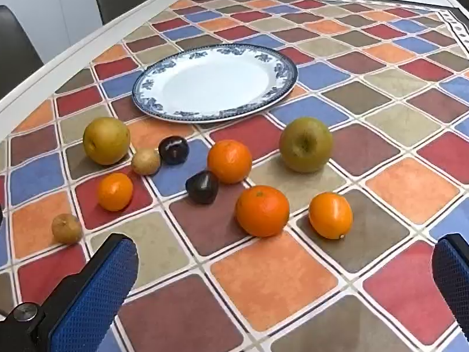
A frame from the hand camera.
If you cut the picture in two and binned the half with the green apple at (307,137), which half, right or left, did you bin? -> Right
One statement says the green apple is right of the image centre; another says it is left. Which should be rejected, the second or the first? -> The second
